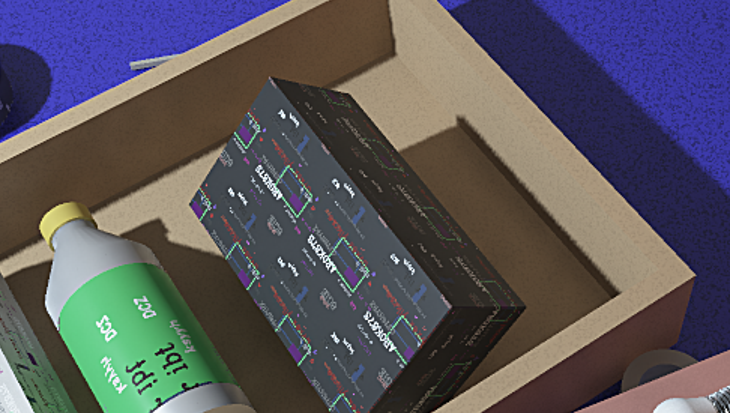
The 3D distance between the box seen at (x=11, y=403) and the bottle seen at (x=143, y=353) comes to 3.0 inches.
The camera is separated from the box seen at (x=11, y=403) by 24.4 inches.
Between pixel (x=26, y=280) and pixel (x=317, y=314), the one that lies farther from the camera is pixel (x=26, y=280).
